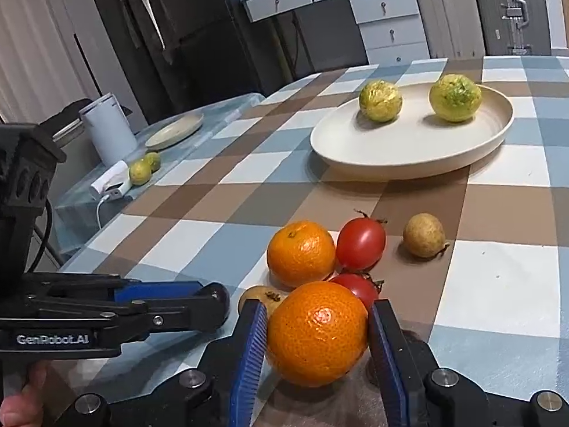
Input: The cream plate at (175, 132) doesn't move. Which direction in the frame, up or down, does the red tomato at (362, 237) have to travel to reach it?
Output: up
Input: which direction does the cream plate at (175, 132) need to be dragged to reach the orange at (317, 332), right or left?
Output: right
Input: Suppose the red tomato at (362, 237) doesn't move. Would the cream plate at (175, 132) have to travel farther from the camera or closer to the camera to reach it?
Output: closer
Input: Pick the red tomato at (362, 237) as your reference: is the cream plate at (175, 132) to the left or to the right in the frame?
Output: left
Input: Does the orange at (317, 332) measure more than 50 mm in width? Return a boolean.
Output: false
